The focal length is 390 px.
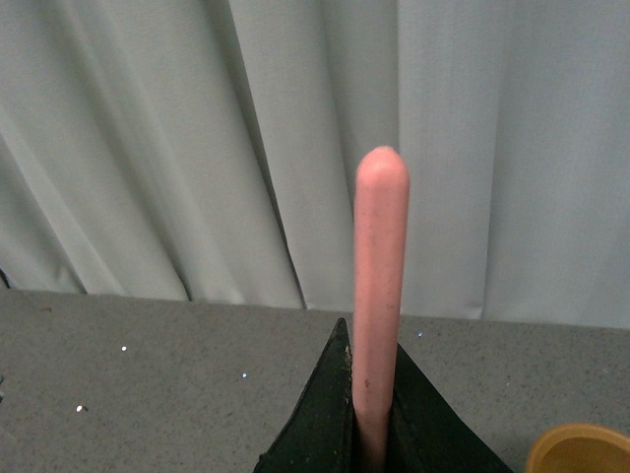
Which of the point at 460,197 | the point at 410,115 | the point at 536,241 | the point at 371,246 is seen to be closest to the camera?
the point at 371,246

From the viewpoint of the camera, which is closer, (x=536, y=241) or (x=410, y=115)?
(x=410, y=115)

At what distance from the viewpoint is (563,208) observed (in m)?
0.374

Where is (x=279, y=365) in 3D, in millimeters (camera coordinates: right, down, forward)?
(-44, 150, 476)

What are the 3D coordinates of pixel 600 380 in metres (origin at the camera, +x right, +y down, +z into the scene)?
(0.287, 0.140, 0.390)

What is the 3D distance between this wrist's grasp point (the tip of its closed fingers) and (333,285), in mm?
393

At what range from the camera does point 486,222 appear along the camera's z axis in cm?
39.0

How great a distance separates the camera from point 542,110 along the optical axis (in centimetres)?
33.2

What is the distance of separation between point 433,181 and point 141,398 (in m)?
0.420

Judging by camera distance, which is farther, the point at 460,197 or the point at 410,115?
the point at 460,197

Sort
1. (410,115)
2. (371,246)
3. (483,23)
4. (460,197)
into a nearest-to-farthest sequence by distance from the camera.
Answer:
(371,246) < (483,23) < (410,115) < (460,197)

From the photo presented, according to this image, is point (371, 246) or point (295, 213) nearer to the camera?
point (371, 246)

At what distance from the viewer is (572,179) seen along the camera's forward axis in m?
0.354

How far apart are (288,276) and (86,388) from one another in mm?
299

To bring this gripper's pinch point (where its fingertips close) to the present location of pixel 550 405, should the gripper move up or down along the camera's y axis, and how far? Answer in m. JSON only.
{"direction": "down", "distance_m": 0.138}

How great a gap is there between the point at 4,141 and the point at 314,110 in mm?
422

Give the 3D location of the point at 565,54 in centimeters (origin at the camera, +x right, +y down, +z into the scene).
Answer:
(19.4, -14.5, 30.1)

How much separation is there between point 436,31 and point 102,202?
1.432 ft

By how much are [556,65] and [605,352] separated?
302 millimetres

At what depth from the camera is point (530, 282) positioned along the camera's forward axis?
1.453 ft

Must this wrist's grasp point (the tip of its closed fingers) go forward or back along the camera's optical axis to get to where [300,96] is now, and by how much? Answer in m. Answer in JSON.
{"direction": "forward", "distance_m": 0.231}

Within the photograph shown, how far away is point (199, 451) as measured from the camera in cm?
40.8

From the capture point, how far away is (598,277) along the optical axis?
0.399 metres

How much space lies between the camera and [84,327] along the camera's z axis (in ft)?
1.946

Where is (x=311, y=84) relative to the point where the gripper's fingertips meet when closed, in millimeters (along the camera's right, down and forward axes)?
(-11, -155, 228)

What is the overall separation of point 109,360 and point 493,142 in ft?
1.766

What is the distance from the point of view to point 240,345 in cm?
51.2
